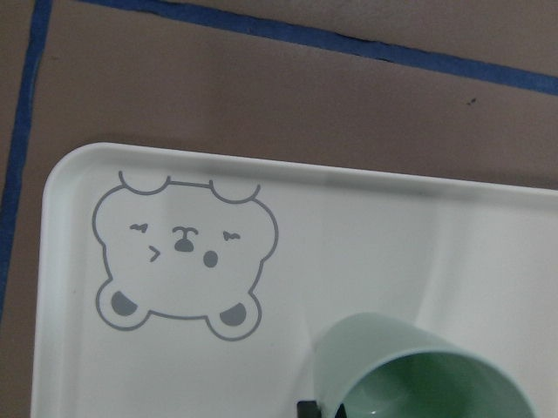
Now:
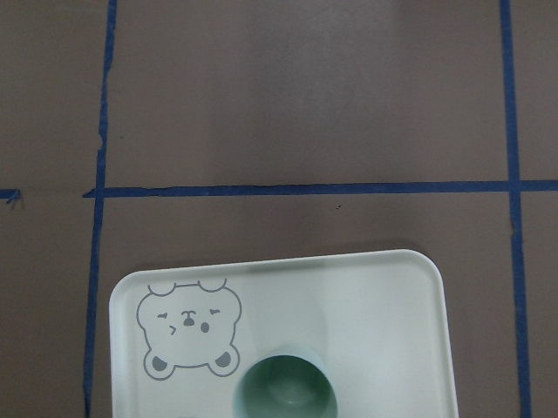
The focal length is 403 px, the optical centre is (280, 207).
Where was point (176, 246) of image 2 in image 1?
[179, 112]
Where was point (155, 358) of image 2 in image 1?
[117, 294]
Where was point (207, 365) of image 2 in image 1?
[204, 319]
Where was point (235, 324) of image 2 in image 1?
[263, 262]
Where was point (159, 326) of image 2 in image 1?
[130, 245]
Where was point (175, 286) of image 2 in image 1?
[169, 181]
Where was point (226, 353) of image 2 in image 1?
[239, 306]
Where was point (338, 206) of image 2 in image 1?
[470, 100]
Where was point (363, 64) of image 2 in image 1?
out of view
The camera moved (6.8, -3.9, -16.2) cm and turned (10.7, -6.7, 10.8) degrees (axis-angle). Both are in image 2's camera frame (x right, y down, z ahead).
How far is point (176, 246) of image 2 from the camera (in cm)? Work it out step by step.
Same point in image 1: (179, 112)
Lens distortion: small
With the camera's turn undone = (179, 112) rotated by (-10.7, 6.7, -10.8) degrees = (221, 205)
Shift in x = 221 - 176 = 45 px
Pixels from centre = 221 - 280 = -59 px
Depth = (focal length * move right - pixels from centre * move ahead) / shift = (403 * 6.8 - (-59) * (-16.2)) / 45 = (2740.4 - 955.8) / 45 = 1784.6 / 45 = 39.7 cm
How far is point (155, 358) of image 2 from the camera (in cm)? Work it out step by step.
Same point in image 1: (117, 294)
Lens distortion: small
With the camera's turn undone = (117, 294) rotated by (-10.7, 6.7, -10.8) degrees = (187, 398)
Shift in y = 398 - 358 = 40 px
Pixels from centre = 398 - 207 = 191 px
Depth = (focal length * move down - pixels from centre * move ahead) / shift = (403 * (-3.9) - 191 * (-16.2)) / 40 = (-1571.7 - (-3094.2)) / 40 = 1522.5 / 40 = 38.1 cm
